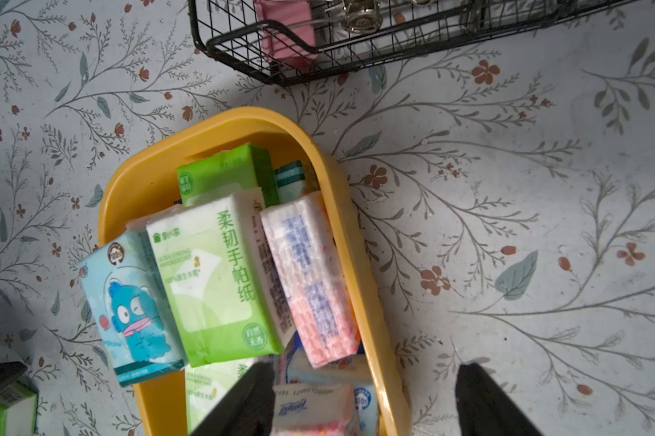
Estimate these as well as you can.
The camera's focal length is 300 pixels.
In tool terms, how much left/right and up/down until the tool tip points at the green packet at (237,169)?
0.077 meters to the left, then 0.029 meters up.
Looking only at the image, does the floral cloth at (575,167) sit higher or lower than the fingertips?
Higher.
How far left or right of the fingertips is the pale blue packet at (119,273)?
0.134 meters to the left.
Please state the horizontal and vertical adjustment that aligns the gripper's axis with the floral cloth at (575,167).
0.122 meters to the right, then 0.028 meters up.
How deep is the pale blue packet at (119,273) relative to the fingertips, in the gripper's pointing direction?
0.065 meters.
